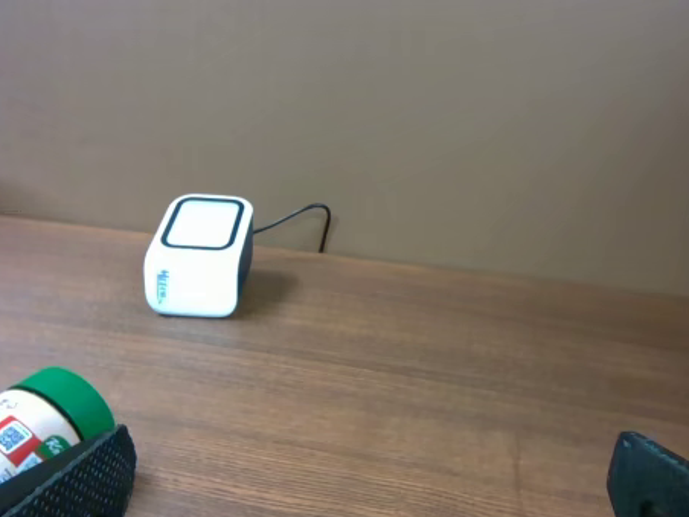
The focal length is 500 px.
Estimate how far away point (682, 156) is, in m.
0.541
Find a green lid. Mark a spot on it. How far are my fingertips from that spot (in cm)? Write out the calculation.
Where the fingertips would meet: pixel (370, 455), depth ≈ 9.5 cm
Green lid: pixel (57, 383), depth ≈ 28.7 cm
Ahead = object depth - fingertip depth = 28.7 - 9.5 = 19.2 cm
Right of the fingertips ≈ -18.4 cm
Down from the fingertips ≈ 3.0 cm
Straight-line distance = √(ahead² + right² + down²) = √(19.2² + (-18.4)² + 3.0²) = 26.8 cm
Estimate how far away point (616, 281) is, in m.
0.615
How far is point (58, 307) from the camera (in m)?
0.482
